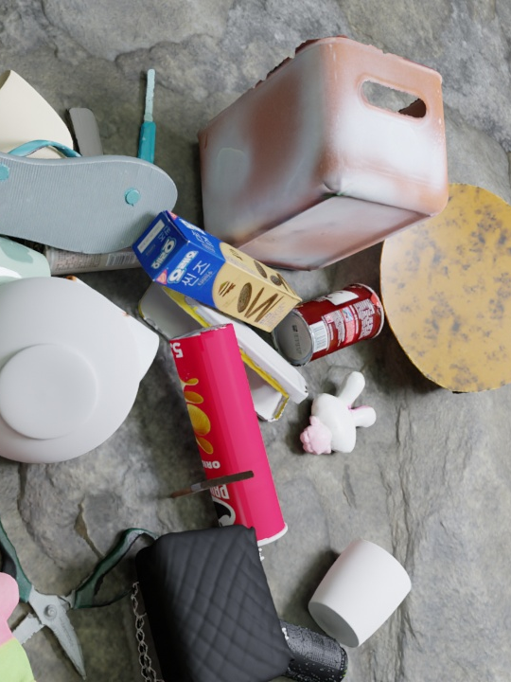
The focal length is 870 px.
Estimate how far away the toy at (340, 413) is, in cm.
101.7
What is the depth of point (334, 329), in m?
0.99
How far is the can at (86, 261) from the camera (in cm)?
89.1
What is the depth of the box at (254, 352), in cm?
95.6
